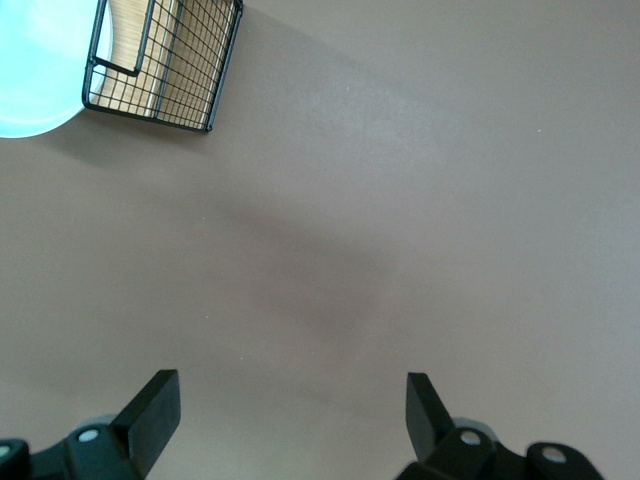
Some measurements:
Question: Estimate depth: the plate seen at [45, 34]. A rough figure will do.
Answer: 315 mm

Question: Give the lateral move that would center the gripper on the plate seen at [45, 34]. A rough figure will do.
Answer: left by 215 mm

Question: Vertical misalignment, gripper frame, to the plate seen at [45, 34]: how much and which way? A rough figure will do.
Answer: up by 211 mm

